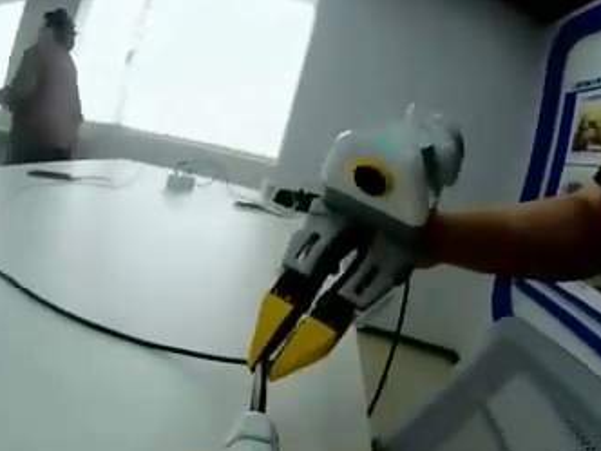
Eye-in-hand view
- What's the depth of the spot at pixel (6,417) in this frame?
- 0.6 ft
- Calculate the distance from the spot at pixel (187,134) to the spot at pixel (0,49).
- 6.6 ft
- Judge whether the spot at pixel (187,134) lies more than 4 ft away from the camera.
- yes
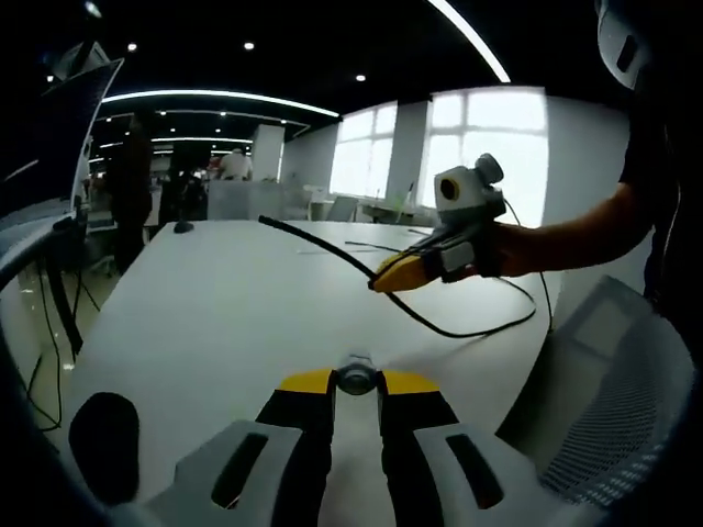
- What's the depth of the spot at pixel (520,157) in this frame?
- 6.1 ft
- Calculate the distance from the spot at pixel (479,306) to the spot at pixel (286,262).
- 1.4 ft
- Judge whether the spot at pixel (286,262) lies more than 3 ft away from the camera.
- no
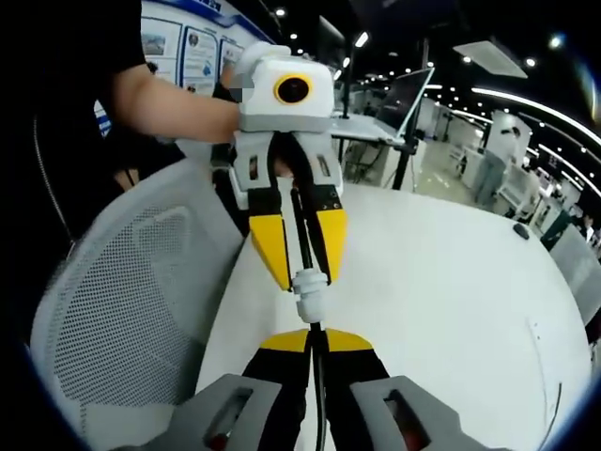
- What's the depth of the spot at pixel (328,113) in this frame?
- 0.5 ft
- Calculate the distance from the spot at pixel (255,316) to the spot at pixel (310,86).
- 0.8 ft
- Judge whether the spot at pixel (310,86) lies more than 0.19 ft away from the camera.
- yes
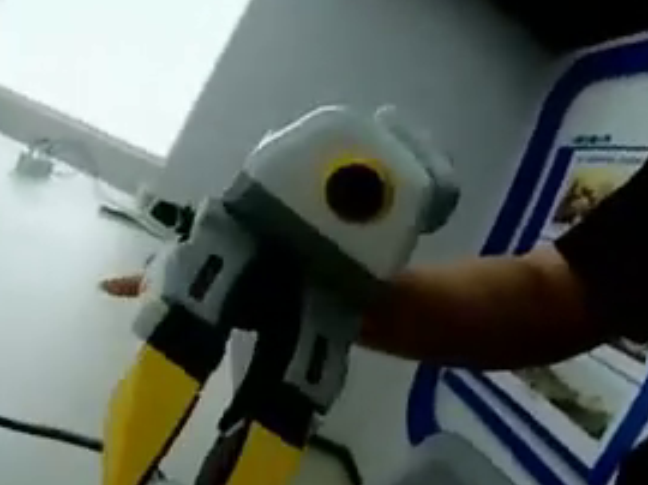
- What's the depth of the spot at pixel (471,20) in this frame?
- 8.2 ft
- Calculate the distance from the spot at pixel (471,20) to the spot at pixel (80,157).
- 7.0 ft
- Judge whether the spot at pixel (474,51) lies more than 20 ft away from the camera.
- no
